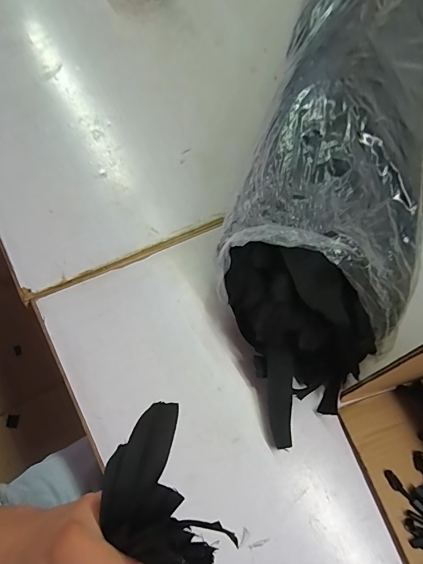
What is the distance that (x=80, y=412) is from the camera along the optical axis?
37.6 centimetres

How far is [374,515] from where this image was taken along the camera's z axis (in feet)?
1.14

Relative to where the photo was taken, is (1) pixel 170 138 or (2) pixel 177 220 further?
(1) pixel 170 138

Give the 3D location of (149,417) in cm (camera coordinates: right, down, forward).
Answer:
(-4.0, 8.8, 22.2)

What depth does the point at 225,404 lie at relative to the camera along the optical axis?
15.50 inches

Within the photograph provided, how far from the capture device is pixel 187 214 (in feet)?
1.72

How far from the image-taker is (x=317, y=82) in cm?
41.8

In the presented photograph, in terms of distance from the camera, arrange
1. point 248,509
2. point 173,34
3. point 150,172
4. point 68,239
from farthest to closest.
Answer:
1. point 173,34
2. point 150,172
3. point 68,239
4. point 248,509

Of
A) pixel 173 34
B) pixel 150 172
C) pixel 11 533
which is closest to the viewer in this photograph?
pixel 11 533

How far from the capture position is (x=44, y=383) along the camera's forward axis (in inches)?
44.82

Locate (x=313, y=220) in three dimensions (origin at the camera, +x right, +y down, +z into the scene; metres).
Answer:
(0.083, -0.043, 0.344)

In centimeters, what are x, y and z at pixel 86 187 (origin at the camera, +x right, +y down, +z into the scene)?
(-16.9, -11.1, 53.5)

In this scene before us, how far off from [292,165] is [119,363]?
10.29 inches

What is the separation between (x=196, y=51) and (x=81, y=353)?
50.6 centimetres

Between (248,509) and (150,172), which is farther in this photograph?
(150,172)

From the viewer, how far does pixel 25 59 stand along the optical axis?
2.133 feet

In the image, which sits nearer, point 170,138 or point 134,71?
point 170,138

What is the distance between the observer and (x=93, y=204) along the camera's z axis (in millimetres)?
523

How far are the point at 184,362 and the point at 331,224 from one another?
0.20m

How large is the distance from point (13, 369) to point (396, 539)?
119.6cm

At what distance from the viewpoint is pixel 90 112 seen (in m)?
0.60

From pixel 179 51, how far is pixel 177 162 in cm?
20.5

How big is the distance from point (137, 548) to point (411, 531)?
0.987 feet
